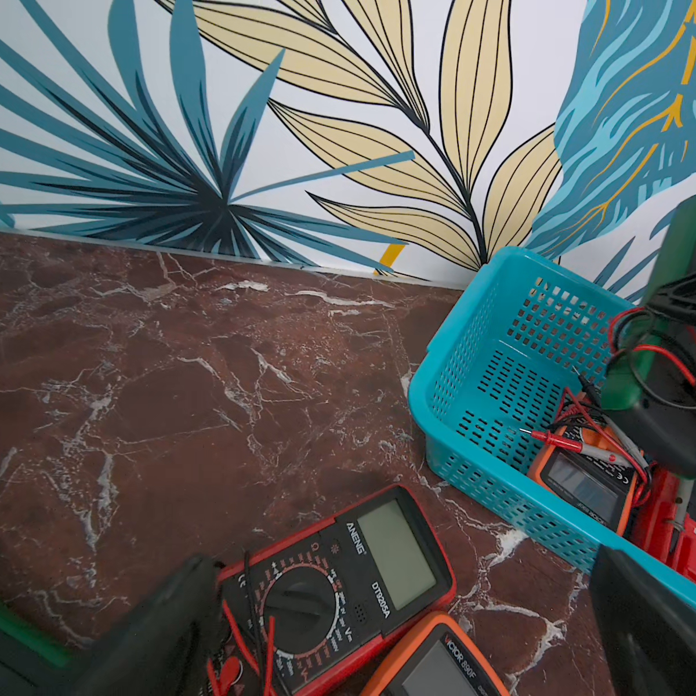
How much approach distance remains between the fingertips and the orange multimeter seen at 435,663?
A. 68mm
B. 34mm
A.
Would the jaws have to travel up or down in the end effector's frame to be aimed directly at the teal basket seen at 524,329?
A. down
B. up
A.
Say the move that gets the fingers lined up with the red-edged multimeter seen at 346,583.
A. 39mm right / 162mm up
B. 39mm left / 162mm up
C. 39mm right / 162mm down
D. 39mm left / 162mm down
D.
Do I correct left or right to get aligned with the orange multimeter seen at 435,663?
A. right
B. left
A.
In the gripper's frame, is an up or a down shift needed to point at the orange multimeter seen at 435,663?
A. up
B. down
B.
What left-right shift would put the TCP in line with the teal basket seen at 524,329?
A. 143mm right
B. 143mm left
A.
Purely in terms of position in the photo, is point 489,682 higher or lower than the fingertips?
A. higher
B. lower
B.
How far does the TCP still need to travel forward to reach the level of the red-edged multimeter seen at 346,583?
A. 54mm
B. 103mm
B.
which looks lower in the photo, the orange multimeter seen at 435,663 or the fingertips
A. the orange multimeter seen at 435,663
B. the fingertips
A.
